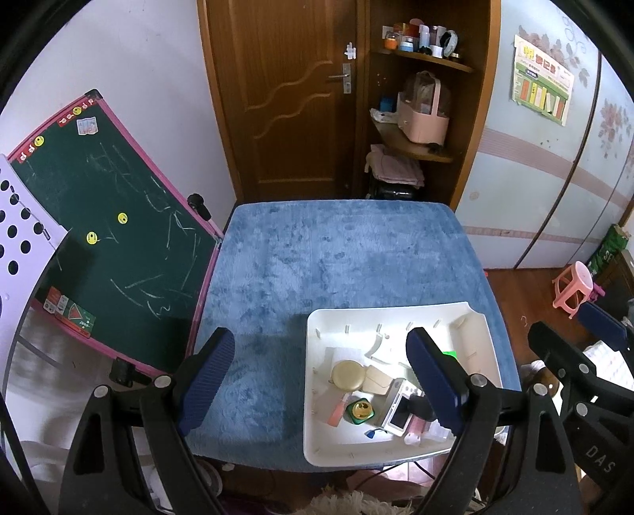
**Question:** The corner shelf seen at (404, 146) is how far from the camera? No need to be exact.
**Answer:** Close to 34in.

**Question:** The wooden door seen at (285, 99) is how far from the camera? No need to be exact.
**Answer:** Close to 45in.

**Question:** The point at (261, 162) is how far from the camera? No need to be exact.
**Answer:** Close to 58in.

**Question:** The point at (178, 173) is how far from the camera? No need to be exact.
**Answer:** Close to 36in.

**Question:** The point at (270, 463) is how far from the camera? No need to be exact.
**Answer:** Close to 11in.

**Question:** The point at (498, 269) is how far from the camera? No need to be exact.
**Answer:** Close to 51in.

